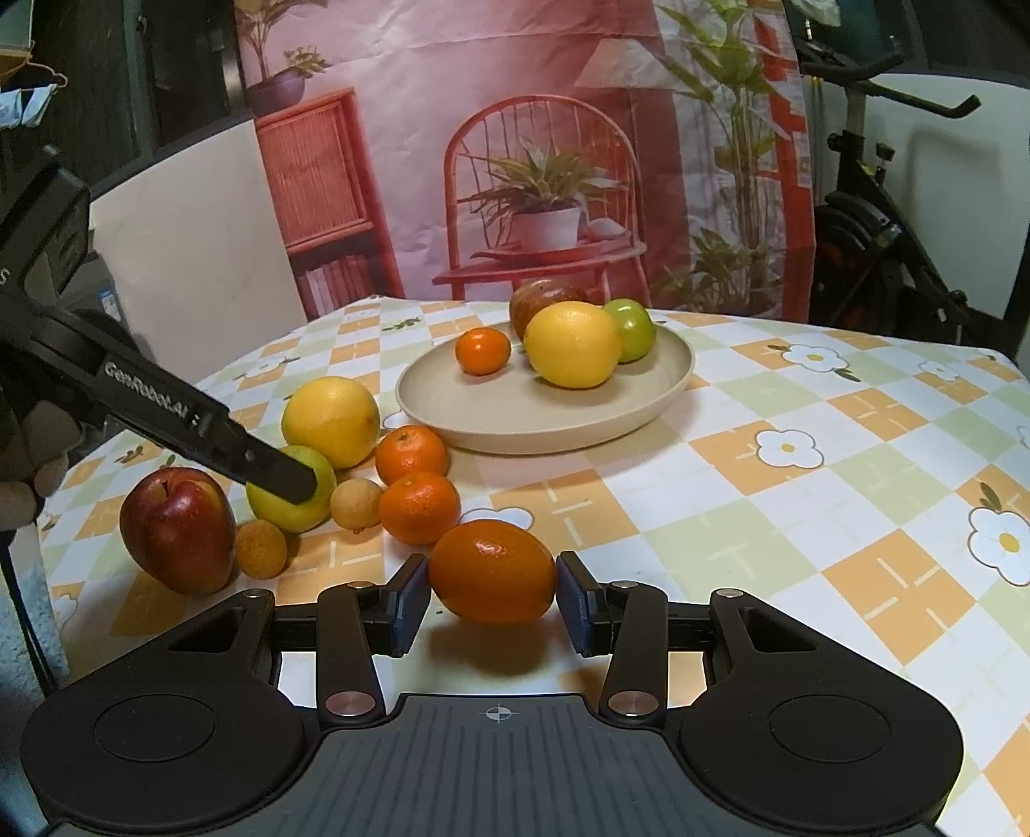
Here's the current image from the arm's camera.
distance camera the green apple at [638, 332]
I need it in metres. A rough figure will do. About 0.31 m from the camera.
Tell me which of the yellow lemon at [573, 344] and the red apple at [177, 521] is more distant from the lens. the yellow lemon
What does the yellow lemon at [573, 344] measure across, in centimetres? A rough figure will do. Close to 6 cm.
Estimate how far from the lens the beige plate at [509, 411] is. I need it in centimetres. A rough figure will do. That's 31 cm.
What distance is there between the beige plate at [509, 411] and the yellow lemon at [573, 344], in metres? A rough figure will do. Roughly 0.06 m in a straight line.
